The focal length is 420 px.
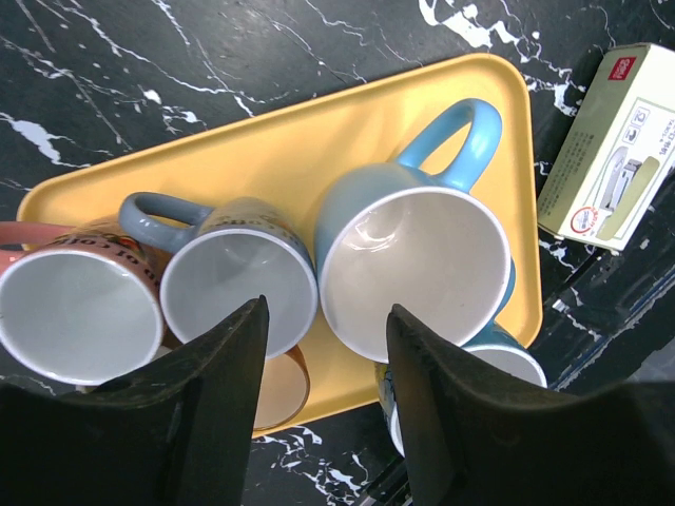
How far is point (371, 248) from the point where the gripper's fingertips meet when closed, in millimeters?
129

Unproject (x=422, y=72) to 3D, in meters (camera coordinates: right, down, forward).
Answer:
(0.051, -0.102, 0.228)

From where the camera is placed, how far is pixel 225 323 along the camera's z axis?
0.375ft

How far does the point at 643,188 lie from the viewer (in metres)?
0.248

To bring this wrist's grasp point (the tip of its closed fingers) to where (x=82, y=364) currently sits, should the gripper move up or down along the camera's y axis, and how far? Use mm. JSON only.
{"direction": "down", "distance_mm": 32}

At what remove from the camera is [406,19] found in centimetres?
22.8

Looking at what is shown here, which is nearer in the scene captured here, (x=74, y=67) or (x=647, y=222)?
(x=74, y=67)

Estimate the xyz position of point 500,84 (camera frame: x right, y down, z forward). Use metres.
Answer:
(0.102, -0.102, 0.244)

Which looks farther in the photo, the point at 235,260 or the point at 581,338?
the point at 581,338

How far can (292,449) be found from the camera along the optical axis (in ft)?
1.131

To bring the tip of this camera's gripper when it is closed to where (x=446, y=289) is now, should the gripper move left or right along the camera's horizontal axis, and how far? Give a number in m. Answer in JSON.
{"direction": "right", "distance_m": 0.061}

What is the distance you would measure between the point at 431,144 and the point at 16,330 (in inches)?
8.26

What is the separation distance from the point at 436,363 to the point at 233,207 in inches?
5.79

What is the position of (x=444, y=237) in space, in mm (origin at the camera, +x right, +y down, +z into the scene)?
(60, -9, 217)

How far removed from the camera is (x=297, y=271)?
0.216 m

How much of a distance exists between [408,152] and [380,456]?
0.890ft

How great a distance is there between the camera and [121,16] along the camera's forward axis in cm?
21.1

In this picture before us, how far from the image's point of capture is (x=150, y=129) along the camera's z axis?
234 mm

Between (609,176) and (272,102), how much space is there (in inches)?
7.94

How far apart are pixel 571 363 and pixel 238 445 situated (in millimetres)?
337

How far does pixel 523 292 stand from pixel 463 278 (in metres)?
0.131

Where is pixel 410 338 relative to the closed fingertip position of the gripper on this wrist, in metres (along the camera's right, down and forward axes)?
(0.022, 0.002, -0.046)

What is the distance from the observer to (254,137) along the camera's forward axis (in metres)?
0.240

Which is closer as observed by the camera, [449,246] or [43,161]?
[449,246]

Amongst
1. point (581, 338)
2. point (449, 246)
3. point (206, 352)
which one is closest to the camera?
point (206, 352)

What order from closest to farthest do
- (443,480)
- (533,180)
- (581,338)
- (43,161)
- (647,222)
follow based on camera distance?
(443,480) → (43,161) → (533,180) → (647,222) → (581,338)

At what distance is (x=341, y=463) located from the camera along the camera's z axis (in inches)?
14.11
